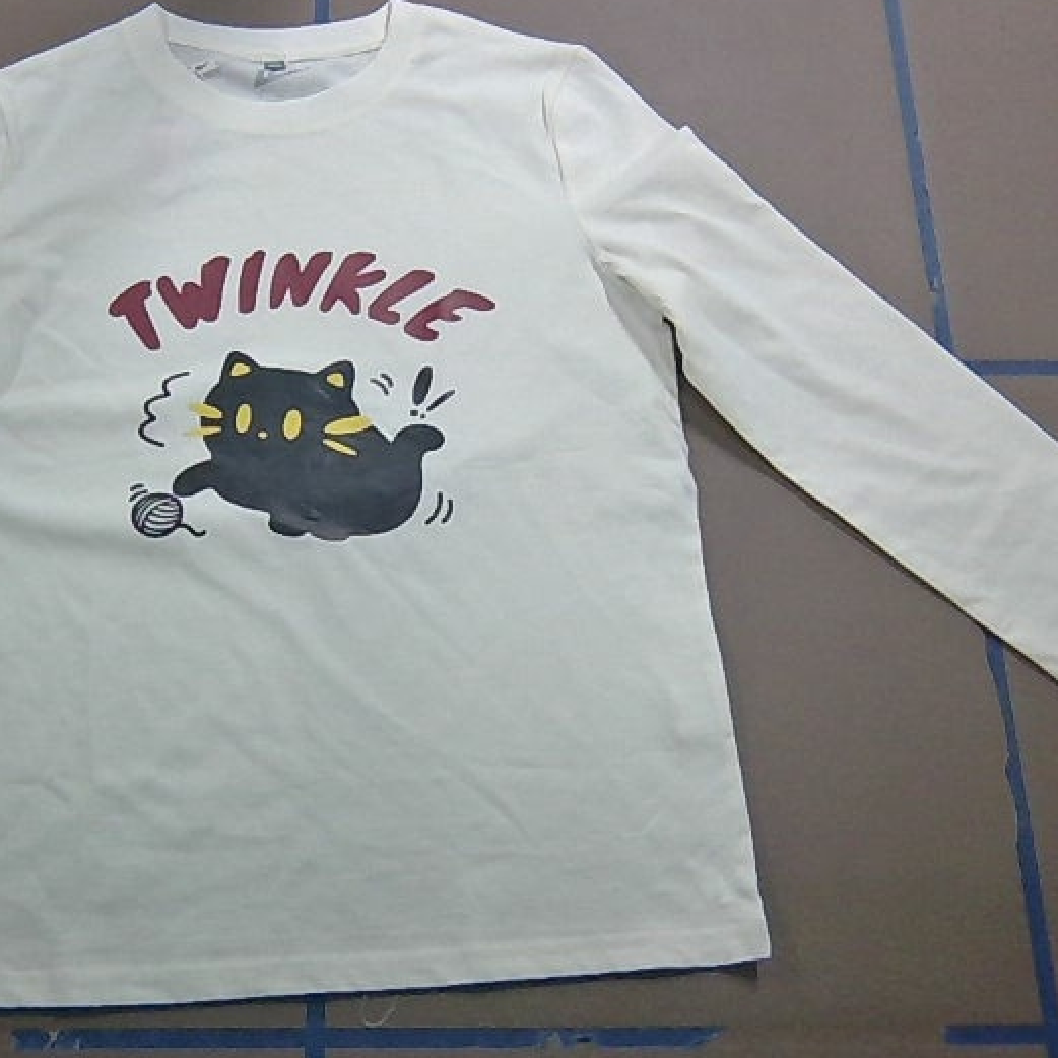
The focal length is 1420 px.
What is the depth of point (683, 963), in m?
0.768
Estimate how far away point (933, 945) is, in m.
0.783
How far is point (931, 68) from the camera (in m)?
0.984
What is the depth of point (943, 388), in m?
0.898
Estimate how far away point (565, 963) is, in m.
0.767
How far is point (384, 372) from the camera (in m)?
0.896
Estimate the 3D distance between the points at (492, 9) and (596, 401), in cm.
31.3
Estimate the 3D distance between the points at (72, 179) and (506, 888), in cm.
53.0
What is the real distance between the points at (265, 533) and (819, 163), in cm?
45.9
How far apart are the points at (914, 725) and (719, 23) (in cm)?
50.7
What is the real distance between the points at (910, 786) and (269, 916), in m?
0.372
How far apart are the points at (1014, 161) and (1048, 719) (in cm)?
39.0
